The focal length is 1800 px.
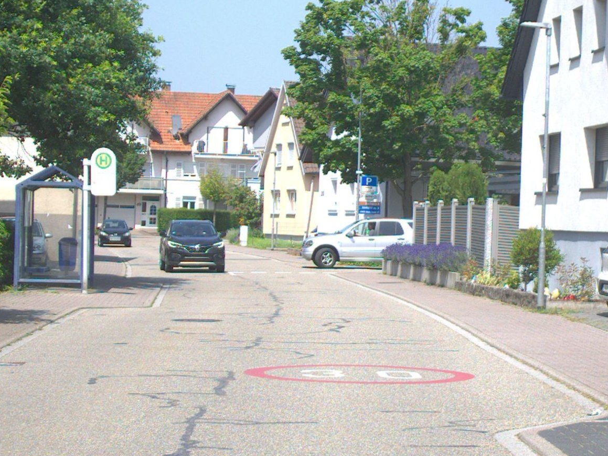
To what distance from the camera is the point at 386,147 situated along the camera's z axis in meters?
66.5

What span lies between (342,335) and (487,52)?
146ft

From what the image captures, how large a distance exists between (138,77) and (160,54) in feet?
12.5

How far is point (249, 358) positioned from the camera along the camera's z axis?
2029 centimetres

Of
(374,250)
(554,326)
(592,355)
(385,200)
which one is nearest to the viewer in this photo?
(592,355)

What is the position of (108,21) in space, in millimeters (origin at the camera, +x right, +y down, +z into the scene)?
(-4661, -4890, 42979)

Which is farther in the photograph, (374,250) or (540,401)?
(374,250)

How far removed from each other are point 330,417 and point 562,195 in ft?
78.8

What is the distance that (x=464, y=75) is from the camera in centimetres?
6741

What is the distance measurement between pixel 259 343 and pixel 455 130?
4437cm

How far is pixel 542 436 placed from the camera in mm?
12977

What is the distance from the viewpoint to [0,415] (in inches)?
562

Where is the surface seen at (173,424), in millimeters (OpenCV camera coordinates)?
(-995, 1499, 13755)

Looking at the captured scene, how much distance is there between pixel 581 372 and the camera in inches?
757

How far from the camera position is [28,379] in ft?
58.3

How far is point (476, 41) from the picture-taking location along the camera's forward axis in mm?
66781

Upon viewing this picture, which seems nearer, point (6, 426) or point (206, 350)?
point (6, 426)

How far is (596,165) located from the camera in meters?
35.0

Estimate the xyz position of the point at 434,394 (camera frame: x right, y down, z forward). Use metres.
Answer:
(1.21, 1.53, 16.61)

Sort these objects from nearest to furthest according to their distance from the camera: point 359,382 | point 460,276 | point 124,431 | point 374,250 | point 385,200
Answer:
point 124,431 → point 359,382 → point 460,276 → point 374,250 → point 385,200

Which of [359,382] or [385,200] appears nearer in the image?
[359,382]

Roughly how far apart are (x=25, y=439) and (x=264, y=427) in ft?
6.41

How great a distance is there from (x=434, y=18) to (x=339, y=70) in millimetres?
4638
